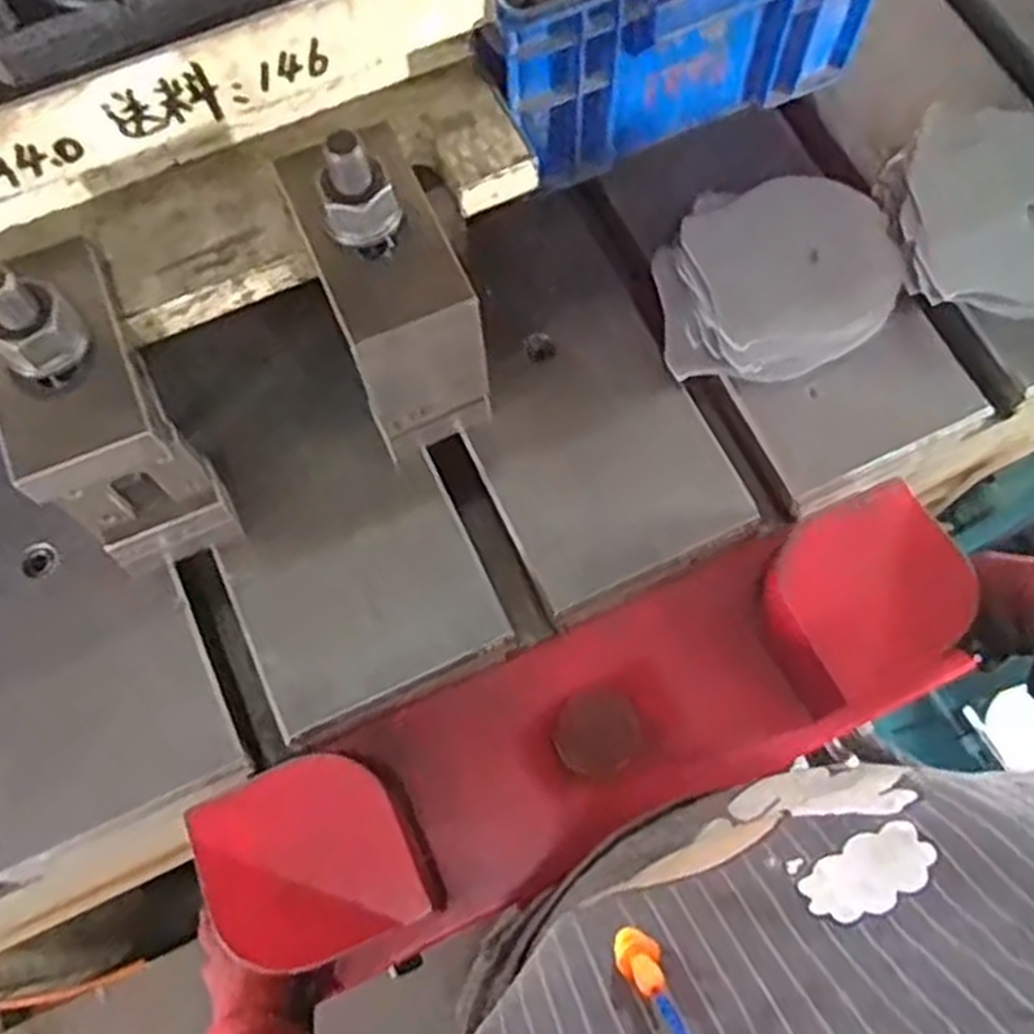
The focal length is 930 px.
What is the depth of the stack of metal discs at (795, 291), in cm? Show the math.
Endpoints: (652, 275), (908, 275)
Physical size: about 19.1 cm
Apparent size = 908 - 652 = 256 px
Distance from the camera = focal length * physical size / apparent size = 930 * 19.1 / 256 = 69.4 cm
